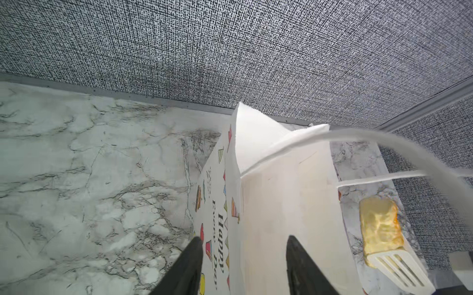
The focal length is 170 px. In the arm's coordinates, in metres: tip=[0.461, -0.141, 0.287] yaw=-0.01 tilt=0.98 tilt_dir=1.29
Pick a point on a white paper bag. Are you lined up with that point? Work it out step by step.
White paper bag: at (227, 215)
Going straight down, the gripper lands at: (209, 243)
Gap right in the picture ≈ 0.004 m
Gap up in the picture ≈ 0.020 m
Picture right, in the arm's axes = (cos(yaw), sin(yaw)) = (cos(-0.01), sin(-0.01)) = (1.000, -0.010)
Picture up, in the arm's axes = (-sin(yaw), cos(yaw)) = (0.010, 1.000)
Move = gap right × picture right + gap up × picture up = 0.004 × (1.000, -0.010) + 0.020 × (0.010, 1.000) = (0.004, 0.020) m
Goal = tip + move = (0.461, -0.141) + (0.004, 0.020) = (0.465, -0.121) m
Length of the move = √(0.004² + 0.020²) = 0.02040 m
Lined up (within 0.02 m)? 0.02040 ≥ 0.02, so no
